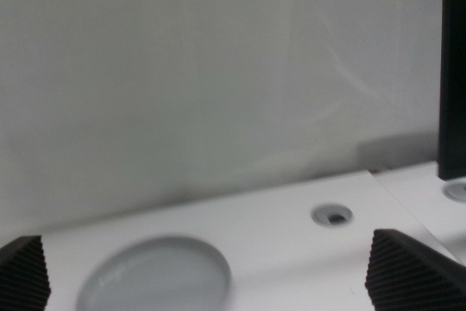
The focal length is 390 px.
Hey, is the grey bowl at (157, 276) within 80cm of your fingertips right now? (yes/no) yes
